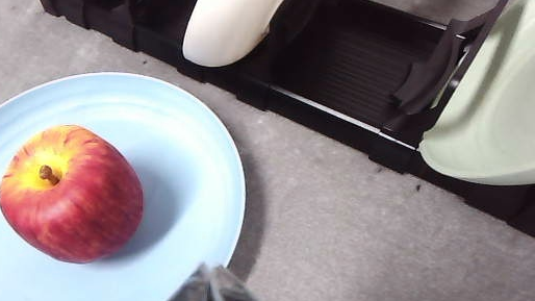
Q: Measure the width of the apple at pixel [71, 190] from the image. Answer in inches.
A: 2.9 inches
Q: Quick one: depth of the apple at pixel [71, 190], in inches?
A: 8.9 inches
